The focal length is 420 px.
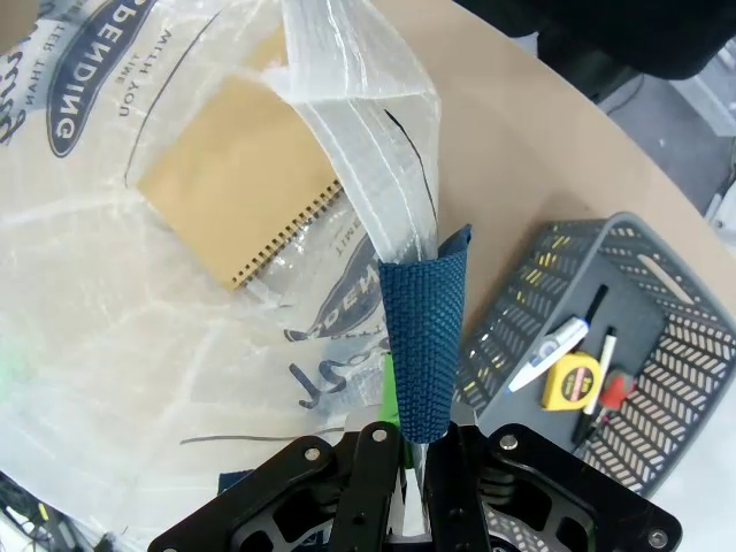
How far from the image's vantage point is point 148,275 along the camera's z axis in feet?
1.244

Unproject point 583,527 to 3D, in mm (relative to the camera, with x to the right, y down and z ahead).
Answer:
(47, 54, 72)

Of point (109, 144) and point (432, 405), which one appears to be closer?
point (432, 405)

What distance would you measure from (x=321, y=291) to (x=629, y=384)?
345 mm

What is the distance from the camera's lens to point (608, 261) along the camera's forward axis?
0.377 m

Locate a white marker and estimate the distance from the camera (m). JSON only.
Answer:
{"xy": [551, 354], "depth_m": 0.363}

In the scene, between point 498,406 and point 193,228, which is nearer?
point 193,228

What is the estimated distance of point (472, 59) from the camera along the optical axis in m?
0.342

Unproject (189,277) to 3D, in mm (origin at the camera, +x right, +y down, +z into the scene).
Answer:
(-175, -5, 380)

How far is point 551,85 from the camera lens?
0.347 metres

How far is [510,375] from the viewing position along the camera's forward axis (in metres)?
0.265

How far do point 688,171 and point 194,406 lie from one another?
1.744 meters

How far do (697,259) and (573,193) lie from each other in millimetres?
198

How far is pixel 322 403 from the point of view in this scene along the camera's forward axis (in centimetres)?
39.0

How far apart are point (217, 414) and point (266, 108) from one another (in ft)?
0.986

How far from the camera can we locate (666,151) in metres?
1.217

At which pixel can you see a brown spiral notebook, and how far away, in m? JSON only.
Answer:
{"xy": [237, 190], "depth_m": 0.352}

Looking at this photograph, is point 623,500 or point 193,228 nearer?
point 623,500

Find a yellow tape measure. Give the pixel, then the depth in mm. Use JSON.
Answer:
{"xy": [569, 381], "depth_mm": 369}

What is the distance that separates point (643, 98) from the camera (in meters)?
1.180
